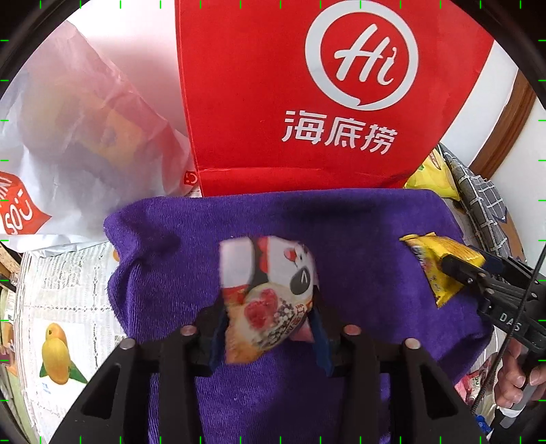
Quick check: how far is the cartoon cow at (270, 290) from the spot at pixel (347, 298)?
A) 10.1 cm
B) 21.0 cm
A
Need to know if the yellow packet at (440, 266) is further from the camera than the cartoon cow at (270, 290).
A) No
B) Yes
B
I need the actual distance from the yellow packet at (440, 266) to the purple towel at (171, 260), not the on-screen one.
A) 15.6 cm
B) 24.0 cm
B
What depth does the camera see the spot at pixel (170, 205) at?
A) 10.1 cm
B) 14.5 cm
B
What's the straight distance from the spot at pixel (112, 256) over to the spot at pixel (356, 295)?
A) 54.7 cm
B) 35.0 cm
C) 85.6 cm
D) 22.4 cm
D
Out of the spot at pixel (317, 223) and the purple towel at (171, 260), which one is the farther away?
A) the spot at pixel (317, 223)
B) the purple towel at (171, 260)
A
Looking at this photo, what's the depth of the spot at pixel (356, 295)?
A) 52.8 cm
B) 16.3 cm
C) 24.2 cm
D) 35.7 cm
B
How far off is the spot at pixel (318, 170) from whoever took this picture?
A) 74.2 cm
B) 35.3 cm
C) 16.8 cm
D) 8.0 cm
C
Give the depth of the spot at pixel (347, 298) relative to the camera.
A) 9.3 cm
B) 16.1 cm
B
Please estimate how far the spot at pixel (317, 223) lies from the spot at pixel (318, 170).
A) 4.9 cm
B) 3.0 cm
A
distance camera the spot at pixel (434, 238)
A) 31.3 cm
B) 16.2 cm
B
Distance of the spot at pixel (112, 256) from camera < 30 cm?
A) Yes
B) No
A
